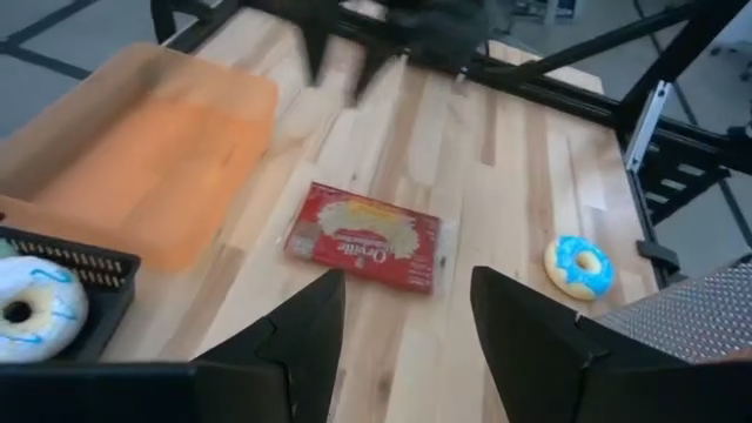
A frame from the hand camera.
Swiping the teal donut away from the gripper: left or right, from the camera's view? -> right
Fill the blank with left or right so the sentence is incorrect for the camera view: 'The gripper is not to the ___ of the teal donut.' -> left
